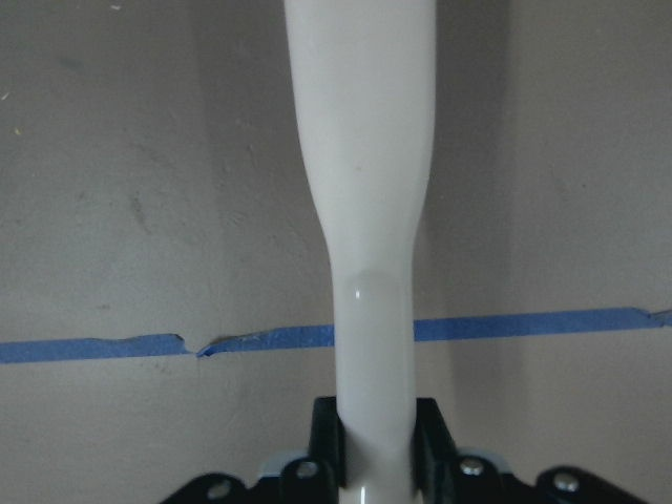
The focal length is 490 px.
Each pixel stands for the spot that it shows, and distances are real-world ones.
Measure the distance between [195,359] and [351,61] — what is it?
0.141m

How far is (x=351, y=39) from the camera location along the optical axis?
132 millimetres

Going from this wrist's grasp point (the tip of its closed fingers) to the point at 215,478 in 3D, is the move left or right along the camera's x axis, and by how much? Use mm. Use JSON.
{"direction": "left", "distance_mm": 39}

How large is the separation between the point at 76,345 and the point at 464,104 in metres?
0.188

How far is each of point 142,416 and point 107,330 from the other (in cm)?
4.3

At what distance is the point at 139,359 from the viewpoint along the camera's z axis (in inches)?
8.30

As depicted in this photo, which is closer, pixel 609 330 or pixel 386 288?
pixel 386 288

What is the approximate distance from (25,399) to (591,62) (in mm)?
271

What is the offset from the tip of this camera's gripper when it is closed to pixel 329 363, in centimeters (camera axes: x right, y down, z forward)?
(-1.6, -1.1, 4.9)

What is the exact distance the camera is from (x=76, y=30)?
0.572ft

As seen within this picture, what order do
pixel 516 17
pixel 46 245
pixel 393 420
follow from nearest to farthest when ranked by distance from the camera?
pixel 393 420, pixel 516 17, pixel 46 245

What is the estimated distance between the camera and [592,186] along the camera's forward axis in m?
0.185

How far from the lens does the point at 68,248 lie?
0.198 meters

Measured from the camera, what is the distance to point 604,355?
0.205 m

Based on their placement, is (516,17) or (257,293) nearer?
(516,17)

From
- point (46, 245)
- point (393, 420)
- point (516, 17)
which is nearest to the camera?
point (393, 420)

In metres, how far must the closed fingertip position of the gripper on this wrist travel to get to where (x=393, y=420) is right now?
0.025

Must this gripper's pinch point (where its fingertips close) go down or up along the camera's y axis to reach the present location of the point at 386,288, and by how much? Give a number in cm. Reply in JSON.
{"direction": "up", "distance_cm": 4.8}

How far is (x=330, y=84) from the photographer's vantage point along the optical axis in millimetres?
134

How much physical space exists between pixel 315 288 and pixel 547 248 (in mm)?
94

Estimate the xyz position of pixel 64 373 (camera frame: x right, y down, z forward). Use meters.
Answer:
(-0.120, 0.053, 0.214)

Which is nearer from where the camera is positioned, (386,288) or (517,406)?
(386,288)

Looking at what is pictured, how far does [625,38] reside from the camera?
170mm

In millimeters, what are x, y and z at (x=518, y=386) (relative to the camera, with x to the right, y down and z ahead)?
(78, 57, 210)

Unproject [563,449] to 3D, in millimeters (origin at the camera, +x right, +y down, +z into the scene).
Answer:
(101, 88, 218)

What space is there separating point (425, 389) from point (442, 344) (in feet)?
0.072

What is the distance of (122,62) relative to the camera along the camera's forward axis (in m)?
0.177
